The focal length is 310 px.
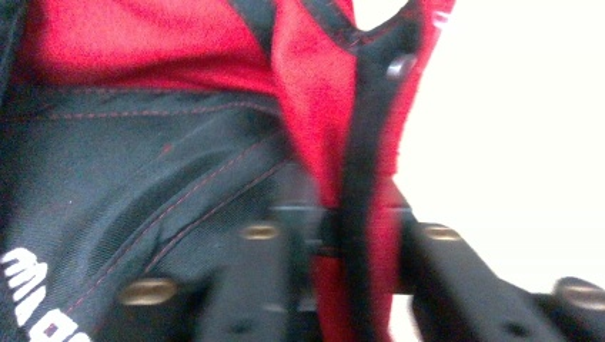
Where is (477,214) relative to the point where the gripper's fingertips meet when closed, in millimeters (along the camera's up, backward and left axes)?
(-14, -32, -73)

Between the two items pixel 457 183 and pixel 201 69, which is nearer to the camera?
pixel 201 69

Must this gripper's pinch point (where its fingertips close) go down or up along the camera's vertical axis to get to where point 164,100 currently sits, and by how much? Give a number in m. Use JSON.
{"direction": "up", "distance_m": 0.034}

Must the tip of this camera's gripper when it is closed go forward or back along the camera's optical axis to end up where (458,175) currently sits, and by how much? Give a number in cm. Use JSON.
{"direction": "forward", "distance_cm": 3.8}

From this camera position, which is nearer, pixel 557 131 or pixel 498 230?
pixel 498 230

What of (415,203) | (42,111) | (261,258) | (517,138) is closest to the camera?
(261,258)

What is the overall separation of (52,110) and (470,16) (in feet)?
0.758

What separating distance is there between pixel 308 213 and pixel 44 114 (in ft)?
0.318

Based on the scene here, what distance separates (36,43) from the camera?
0.336 ft

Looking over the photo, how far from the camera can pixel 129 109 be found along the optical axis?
115mm

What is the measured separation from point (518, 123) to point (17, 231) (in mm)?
222

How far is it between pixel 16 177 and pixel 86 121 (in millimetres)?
26

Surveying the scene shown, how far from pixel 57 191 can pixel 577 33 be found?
1.017 ft

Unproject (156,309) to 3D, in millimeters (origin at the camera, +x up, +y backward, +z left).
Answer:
(-24, -52, 25)

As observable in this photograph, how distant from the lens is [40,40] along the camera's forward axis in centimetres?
10.2

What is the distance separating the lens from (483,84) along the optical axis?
178mm

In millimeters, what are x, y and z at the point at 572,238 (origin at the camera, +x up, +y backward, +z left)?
(-33, -150, -132)

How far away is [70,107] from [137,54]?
3.1 centimetres

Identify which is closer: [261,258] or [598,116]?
[261,258]

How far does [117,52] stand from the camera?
0.348ft

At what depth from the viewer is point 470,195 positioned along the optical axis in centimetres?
14.8

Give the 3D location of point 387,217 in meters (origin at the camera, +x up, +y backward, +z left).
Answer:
(-0.012, -0.077, -0.021)

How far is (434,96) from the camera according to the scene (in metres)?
0.167

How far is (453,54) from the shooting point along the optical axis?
183 mm

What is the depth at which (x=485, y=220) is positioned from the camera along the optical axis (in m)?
0.144

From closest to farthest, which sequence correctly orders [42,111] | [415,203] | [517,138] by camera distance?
[42,111] → [415,203] → [517,138]

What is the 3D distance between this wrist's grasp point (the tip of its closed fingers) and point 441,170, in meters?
0.070
